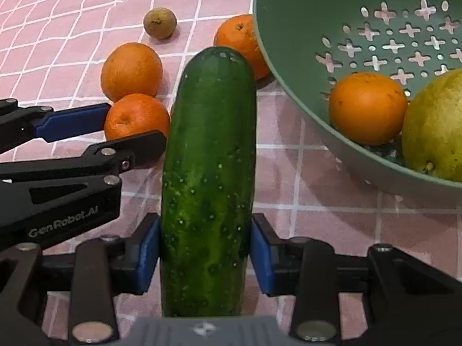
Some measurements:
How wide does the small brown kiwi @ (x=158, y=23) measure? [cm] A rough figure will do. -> It's about 3 cm across.
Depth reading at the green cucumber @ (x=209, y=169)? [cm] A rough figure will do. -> About 12 cm.
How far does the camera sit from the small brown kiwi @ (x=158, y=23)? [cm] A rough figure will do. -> About 31 cm from the camera.
